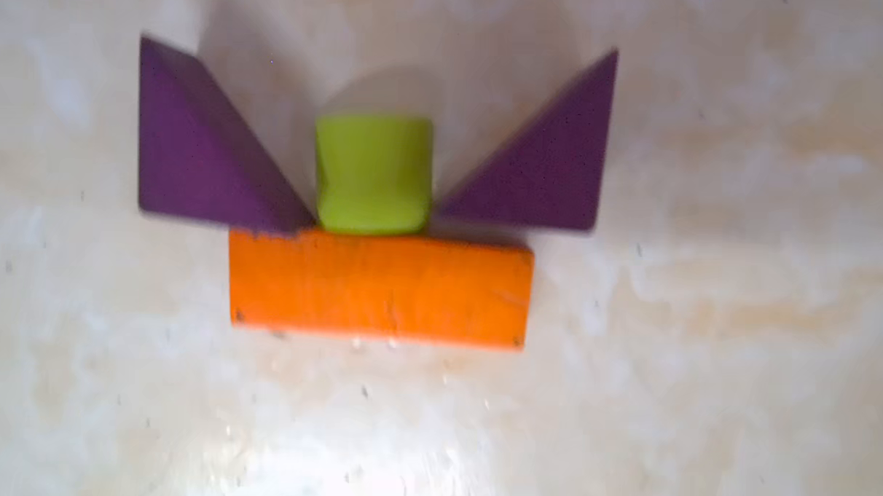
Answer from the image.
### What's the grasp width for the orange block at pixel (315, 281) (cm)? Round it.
3

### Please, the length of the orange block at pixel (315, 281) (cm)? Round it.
9

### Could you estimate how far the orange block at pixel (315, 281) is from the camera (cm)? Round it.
15

